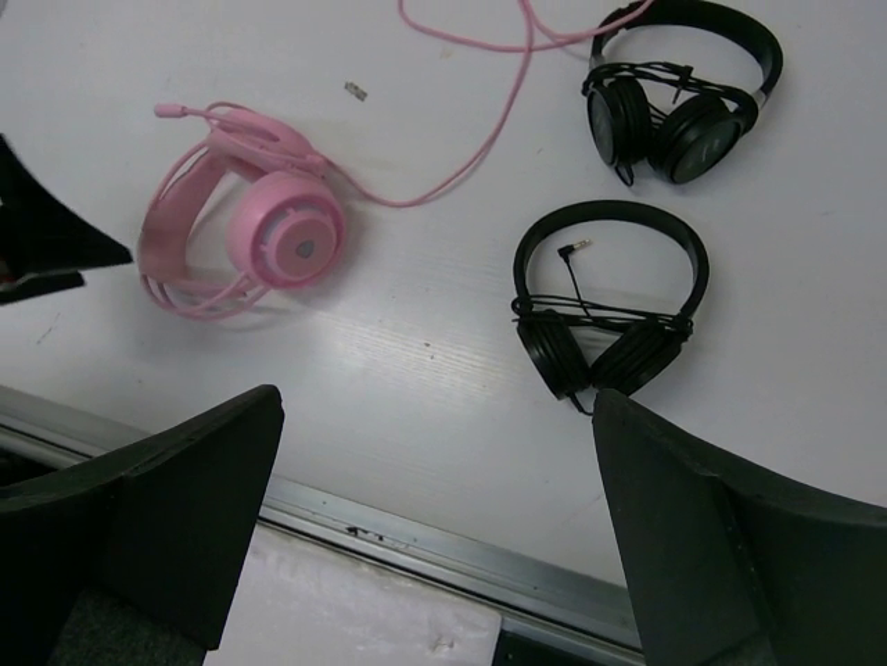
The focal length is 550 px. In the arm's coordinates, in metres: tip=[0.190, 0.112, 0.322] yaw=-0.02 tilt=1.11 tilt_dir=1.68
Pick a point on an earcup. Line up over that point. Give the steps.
Earcup: pixel (284, 235)
Going straight down, the gripper lands at: (545, 434)
Gap right in the picture ≈ -0.196 m
Gap up in the picture ≈ 0.156 m
Picture right, in the arm's axes = (cos(yaw), sin(yaw)) = (cos(-0.02), sin(-0.02)) = (1.000, -0.020)
Picture up, in the arm's axes = (-sin(yaw), cos(yaw)) = (0.020, 1.000)
Move = gap right × picture right + gap up × picture up = -0.196 × (1.000, -0.020) + 0.156 × (0.020, 1.000) = (-0.193, 0.160) m
New position = tip + move = (0.190, 0.112) + (-0.193, 0.160) = (-0.003, 0.272) m
Length of the move = √((-0.193)² + 0.160²) = 0.251 m
Lined up before moving (within 0.02 m)? 0.251 ≥ 0.02, so no
